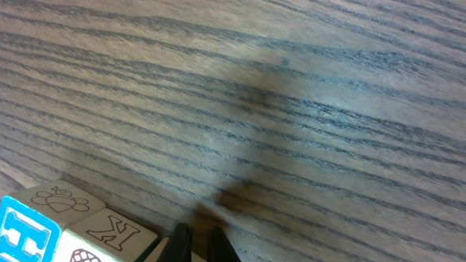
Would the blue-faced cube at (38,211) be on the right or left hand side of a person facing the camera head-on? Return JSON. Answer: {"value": "right"}
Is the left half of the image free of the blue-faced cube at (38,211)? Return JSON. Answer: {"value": "no"}
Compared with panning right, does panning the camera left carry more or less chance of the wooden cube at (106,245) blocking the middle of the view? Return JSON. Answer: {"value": "more"}
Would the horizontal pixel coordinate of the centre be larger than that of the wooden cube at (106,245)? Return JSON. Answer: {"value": "yes"}
